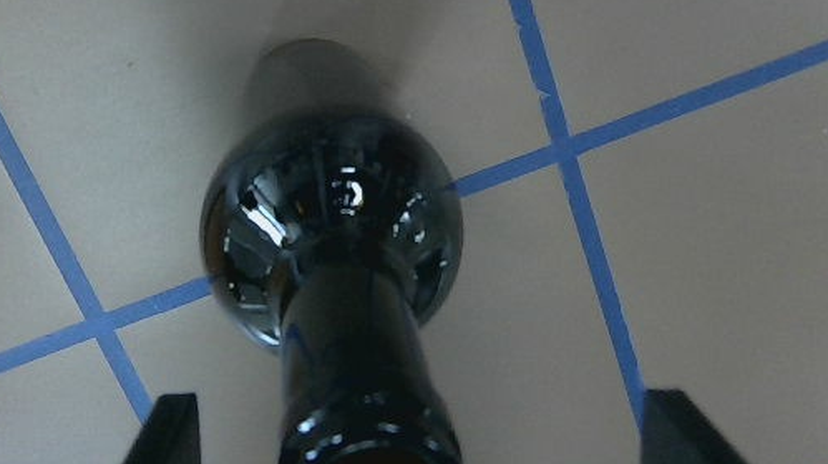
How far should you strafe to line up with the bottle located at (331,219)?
19 millimetres left
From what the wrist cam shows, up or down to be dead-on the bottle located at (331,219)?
Up
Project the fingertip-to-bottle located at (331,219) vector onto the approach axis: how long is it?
29 millimetres
